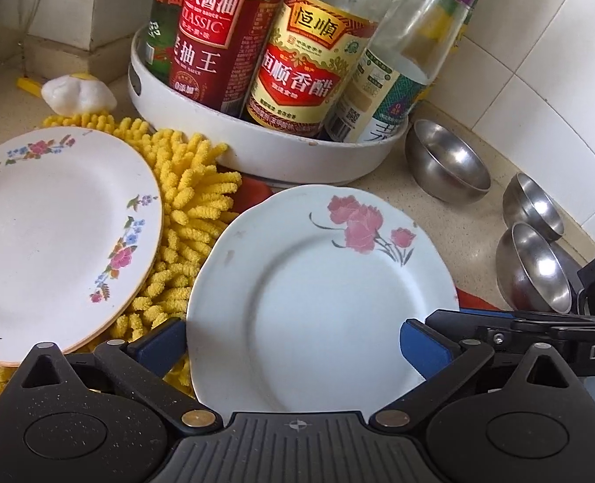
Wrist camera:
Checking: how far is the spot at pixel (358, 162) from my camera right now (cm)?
27.1
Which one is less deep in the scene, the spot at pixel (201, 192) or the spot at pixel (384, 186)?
spot at pixel (201, 192)
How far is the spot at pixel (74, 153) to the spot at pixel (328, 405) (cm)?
23.4
